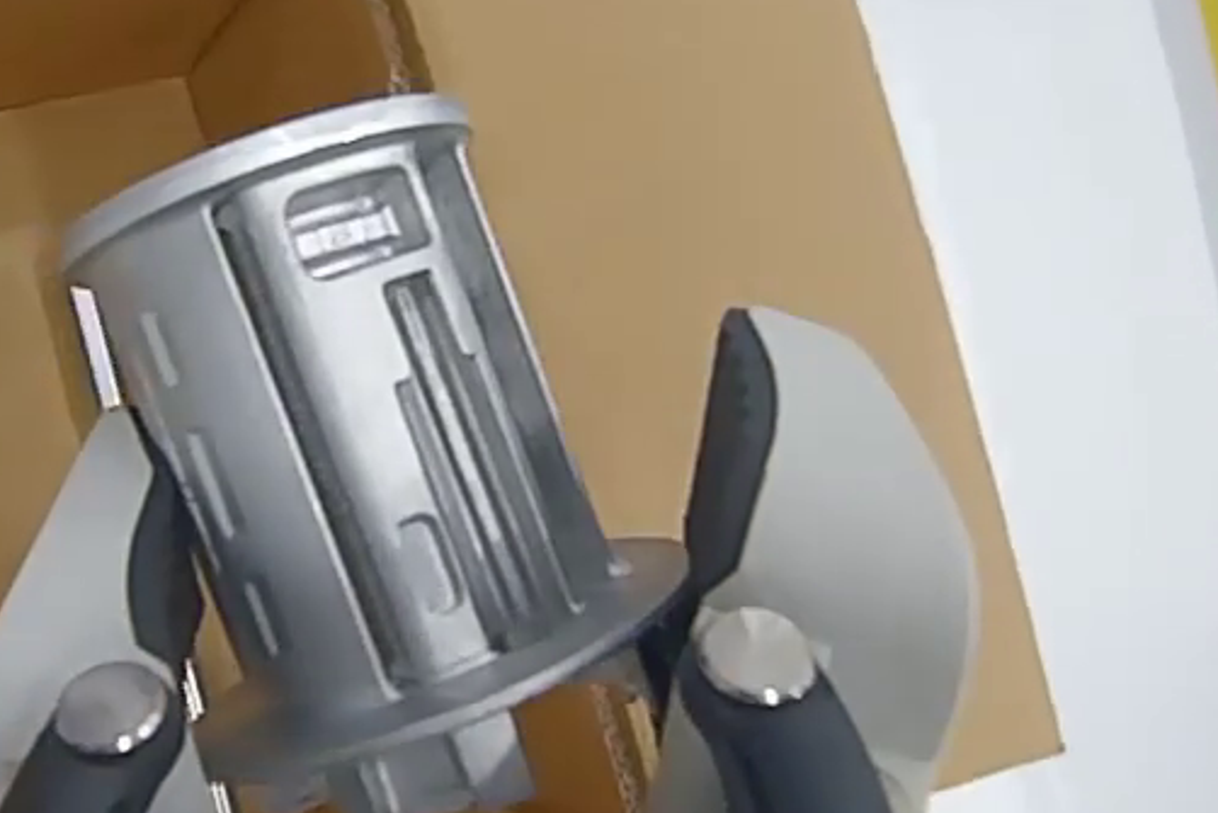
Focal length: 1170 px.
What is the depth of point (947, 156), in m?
1.64
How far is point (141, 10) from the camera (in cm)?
37.1
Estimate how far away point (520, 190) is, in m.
0.33
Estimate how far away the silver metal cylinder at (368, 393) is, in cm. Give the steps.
True span ≈ 6.4 cm
Edge pixels: (288, 121), (490, 803)
Span in the image = sqrt((490 - 288)^2 + (803 - 121)^2) = 711 px
Distance = focal length * true span / span in the image = 1170 * 6.4 / 711 = 10.5 cm
